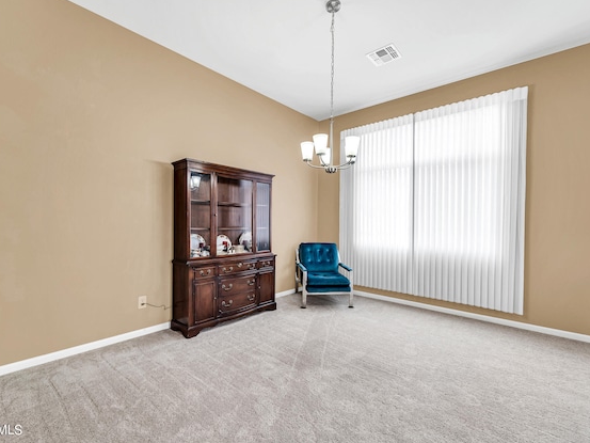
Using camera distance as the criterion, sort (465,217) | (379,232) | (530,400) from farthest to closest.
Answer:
(379,232), (465,217), (530,400)

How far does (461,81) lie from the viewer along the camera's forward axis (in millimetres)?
3985

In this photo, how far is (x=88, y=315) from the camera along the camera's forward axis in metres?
2.68

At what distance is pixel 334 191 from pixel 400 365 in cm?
335

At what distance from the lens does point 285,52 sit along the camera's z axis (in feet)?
11.2

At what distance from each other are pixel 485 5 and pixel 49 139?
4.27 metres

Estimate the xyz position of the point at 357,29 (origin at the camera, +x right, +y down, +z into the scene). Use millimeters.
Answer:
(673, -2066, 2982)

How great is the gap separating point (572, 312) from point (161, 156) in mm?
5109

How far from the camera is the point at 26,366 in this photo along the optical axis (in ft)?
7.62

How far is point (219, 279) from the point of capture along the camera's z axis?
3.37 m

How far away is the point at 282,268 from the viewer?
487 centimetres

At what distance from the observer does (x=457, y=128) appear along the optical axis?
3983 mm

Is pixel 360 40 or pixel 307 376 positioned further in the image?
pixel 360 40

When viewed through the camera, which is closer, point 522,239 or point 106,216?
point 106,216

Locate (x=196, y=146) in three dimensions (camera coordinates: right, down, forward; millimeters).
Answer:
(-1304, -987, 3595)

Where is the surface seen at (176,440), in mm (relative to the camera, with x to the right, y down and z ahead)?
(-713, 1313, 1619)

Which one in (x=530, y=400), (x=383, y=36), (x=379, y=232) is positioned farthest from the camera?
(x=379, y=232)

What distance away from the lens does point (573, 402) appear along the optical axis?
2.08 metres

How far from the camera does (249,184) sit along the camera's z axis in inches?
153

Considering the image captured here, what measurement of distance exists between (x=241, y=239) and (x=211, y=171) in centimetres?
108

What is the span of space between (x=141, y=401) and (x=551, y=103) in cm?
517

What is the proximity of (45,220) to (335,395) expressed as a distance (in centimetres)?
293
